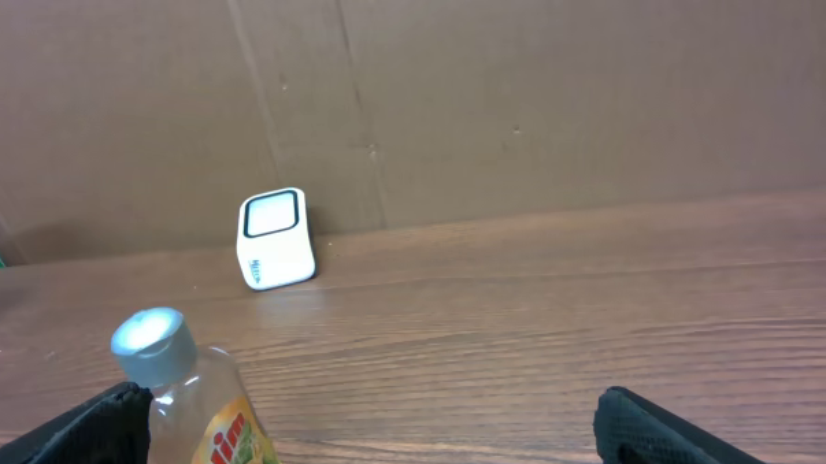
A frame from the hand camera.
fingertips to the bottle along approach axis (inches): 3.0
the bottle lateral side: left
Fingers up or down in cam image for the bottle: down
